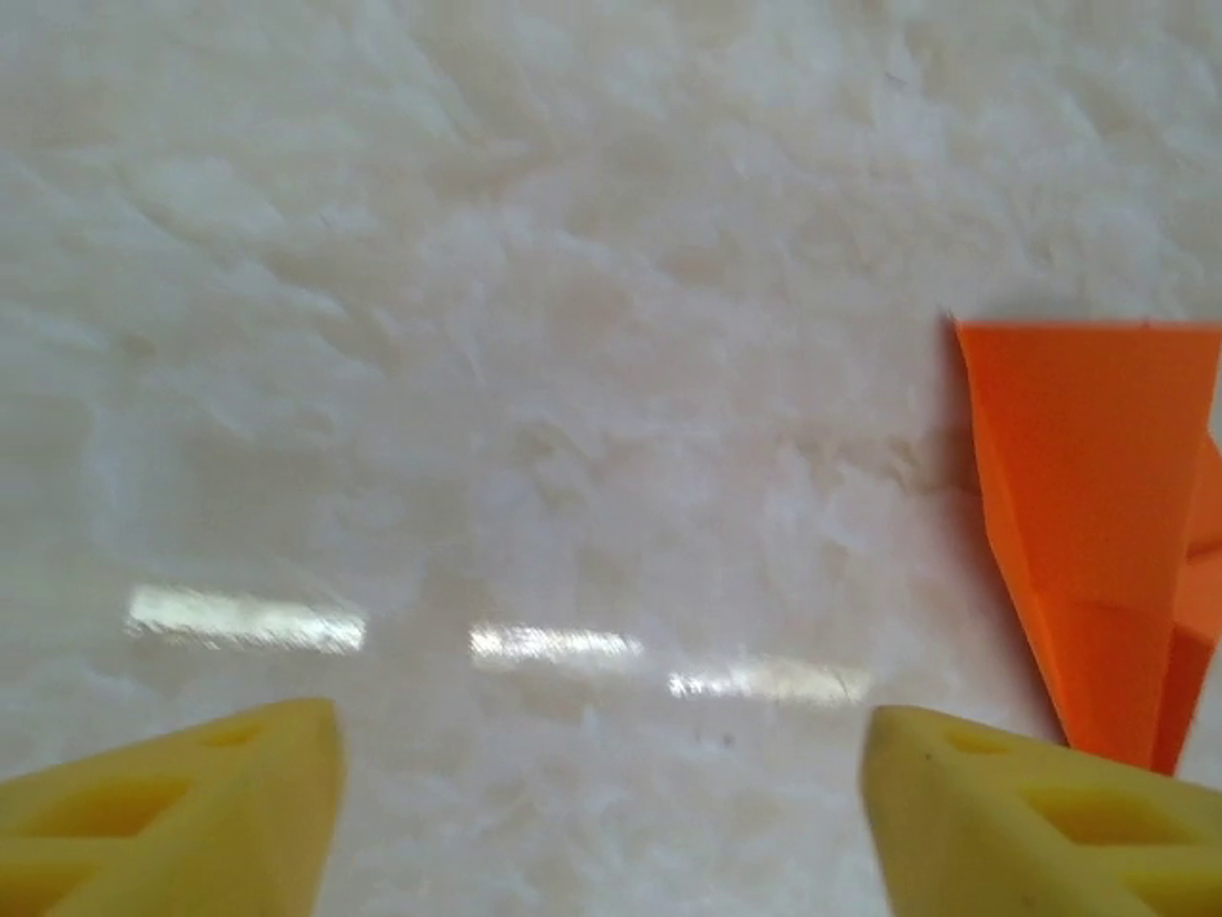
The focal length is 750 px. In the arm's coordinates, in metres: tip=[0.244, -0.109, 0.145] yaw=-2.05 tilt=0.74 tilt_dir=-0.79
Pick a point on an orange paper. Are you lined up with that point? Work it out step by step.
Orange paper: pixel (1096, 453)
Going straight down, the gripper lands at: (474, 687)
Error right in the image ≈ 0.200 m
Error up in the image ≈ 0.077 m
Image right, in the arm's axes = (cos(yaw), sin(yaw)) = (cos(-2.05), sin(-2.05)) = (-0.461, -0.887)
Image up, in the arm's axes = (-sin(yaw), cos(yaw)) = (0.887, -0.461)
Move = error right × image right + error up × image up = 0.200 × (-0.461, -0.887) + 0.077 × (0.887, -0.461) = (-0.024, -0.213) m
Target = tip + move = (0.244, -0.109) + (-0.024, -0.213) = (0.220, -0.322) m
Distance to move = √((-0.024)² + (-0.213)²) = 0.214 m
Lined up (within 0.02 m)? 0.214 ≥ 0.02, so no
